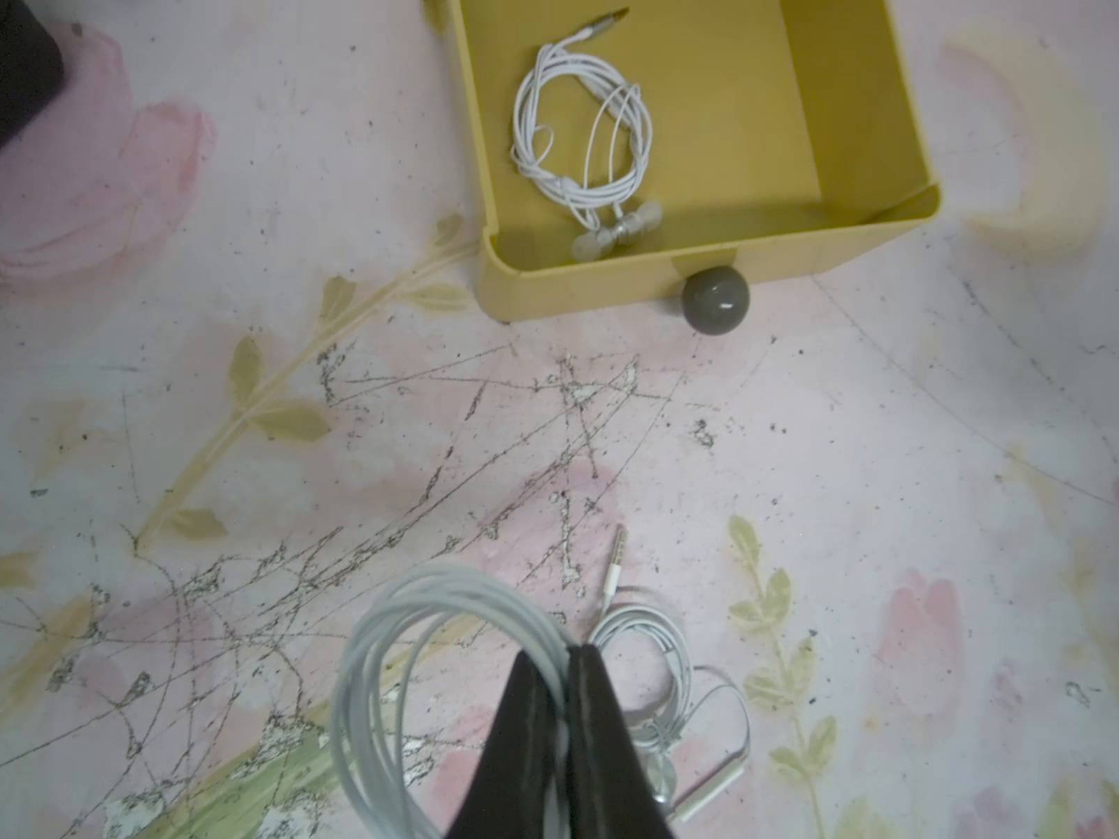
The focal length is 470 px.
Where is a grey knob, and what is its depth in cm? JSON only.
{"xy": [715, 295], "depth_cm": 19.8}
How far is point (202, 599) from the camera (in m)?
0.181
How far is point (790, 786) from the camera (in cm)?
21.8
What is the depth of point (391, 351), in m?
0.206
